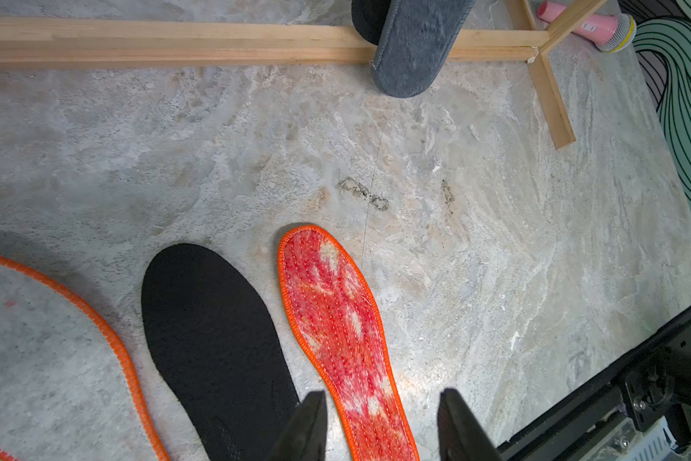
[request] Suppose the image is mirrored top-to-bottom; is the dark grey insole seen at <420, 30> then positioned lower in it than the red-white insole seen at <343, 331>?
[reply] yes
[request] Seen through the back of a slide of this image, which side holds the black insole seen at <213, 331>, right or left?
[reply] right
[request] Suppose the red-white insole seen at <343, 331> and the black insole seen at <213, 331> swapped positions. From the camera's view, which side of the black insole seen at <213, 331> would the red-white insole seen at <343, 331> sit on, right or left?
[reply] left
